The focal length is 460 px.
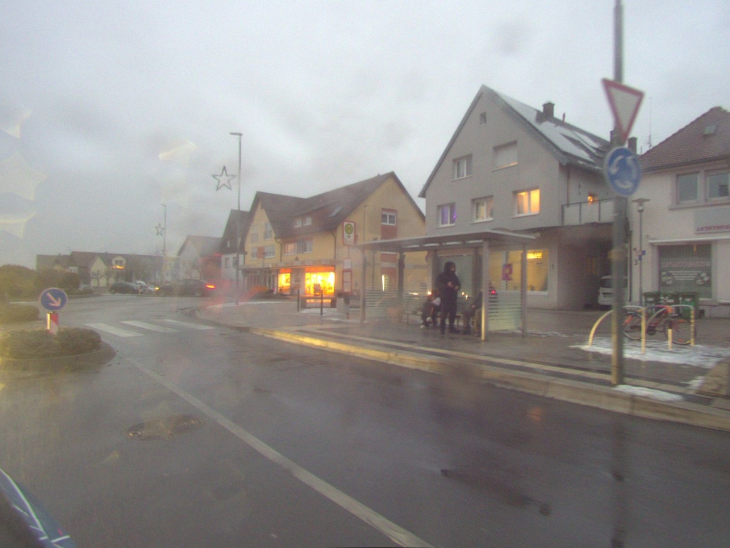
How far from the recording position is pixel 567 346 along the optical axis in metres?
8.72

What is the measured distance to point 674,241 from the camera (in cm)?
1875

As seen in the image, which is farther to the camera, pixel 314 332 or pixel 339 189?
pixel 339 189

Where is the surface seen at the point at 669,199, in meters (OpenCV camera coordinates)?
(13.14, -3.11, 19.10)

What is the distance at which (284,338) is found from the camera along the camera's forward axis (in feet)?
36.2

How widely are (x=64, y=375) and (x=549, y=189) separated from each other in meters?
21.7

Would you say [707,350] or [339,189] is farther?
[339,189]

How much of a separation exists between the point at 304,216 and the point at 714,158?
1435 inches

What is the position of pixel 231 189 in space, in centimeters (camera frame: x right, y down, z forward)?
(-659, -402, 2270)

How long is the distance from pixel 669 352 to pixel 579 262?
17011 millimetres

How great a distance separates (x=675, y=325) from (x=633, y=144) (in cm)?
492

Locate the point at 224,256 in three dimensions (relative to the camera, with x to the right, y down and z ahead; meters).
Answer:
(-21.57, -2.58, 70.78)

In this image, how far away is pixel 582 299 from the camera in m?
23.7

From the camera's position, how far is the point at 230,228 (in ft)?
224

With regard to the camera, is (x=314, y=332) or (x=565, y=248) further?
(x=565, y=248)

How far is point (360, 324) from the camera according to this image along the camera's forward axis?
13.4 metres

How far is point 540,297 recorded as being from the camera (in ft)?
76.6

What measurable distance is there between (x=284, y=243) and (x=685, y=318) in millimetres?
44407

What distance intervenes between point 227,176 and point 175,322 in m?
9.53

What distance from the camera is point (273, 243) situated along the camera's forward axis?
53293mm

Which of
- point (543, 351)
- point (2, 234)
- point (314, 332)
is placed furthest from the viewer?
point (314, 332)

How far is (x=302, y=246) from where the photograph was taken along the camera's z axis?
4733 cm

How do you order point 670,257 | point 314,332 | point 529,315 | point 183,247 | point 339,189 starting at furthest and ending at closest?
point 183,247 → point 339,189 → point 670,257 → point 314,332 → point 529,315
